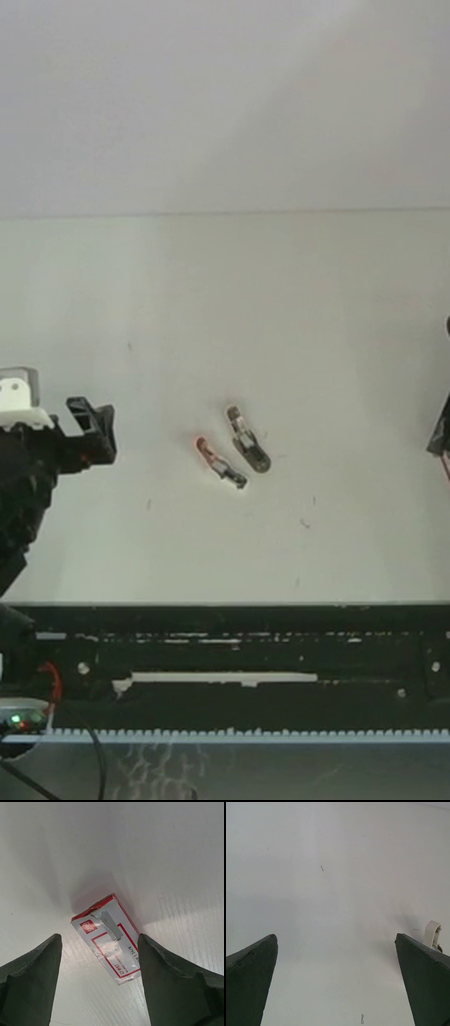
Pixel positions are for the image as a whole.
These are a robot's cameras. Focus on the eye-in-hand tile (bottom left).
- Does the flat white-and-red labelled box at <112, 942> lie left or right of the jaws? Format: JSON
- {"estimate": "right"}
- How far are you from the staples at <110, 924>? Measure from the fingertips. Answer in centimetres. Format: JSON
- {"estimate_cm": 1.3}
